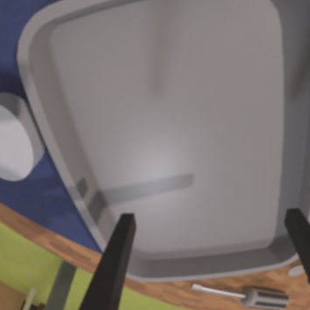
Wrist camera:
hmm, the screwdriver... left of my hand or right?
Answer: From what I can see, right.
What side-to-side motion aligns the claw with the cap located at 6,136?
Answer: 12.7 centimeters left.
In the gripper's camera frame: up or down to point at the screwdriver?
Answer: I'd say down.
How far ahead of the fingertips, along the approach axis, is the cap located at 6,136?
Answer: Approximately 3.6 centimeters.
